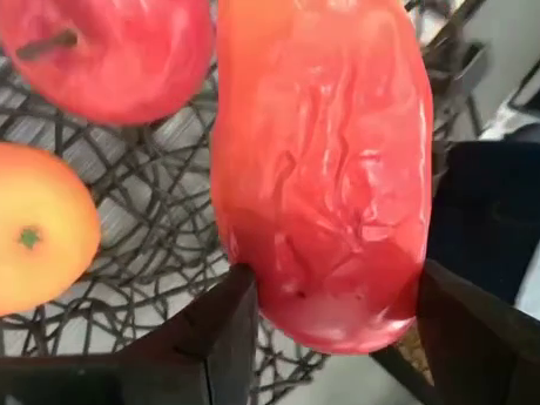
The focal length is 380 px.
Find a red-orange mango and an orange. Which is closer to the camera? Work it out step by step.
Red-orange mango: pixel (323, 176), depth: about 9.6 cm
Orange: pixel (0, 240), depth: about 15.5 cm
Compare the depths: 9.6 < 15.5
Answer: red-orange mango
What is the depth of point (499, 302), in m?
0.078
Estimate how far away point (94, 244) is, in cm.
18.6
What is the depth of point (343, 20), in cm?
9.5
